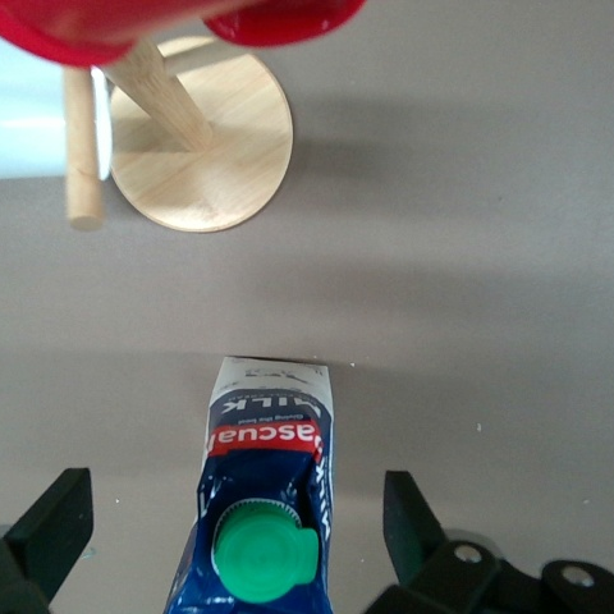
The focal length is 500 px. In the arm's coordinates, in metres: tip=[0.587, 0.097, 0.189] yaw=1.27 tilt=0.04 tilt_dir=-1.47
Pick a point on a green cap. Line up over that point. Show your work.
Green cap: pixel (266, 555)
Going straight down, the gripper lands at: (240, 486)
Error right in the image ≈ 0.009 m
Error up in the image ≈ -0.019 m
Image right, in the arm's axes = (cos(yaw), sin(yaw)) = (cos(1.27), sin(1.27)) = (0.296, 0.955)
Image up, in the arm's axes = (-sin(yaw), cos(yaw)) = (-0.955, 0.296)
Move = error right · image right + error up · image up = 0.009 · (0.296, 0.955) + (-0.019) · (-0.955, 0.296) = (0.021, 0.003) m
New position = tip + move = (0.587, 0.097) + (0.021, 0.003) = (0.608, 0.100) m
Length of the move = √(0.021² + 0.003²) = 0.021 m
Lined up already (within 0.02 m)? 0.021 ≥ 0.02, so no
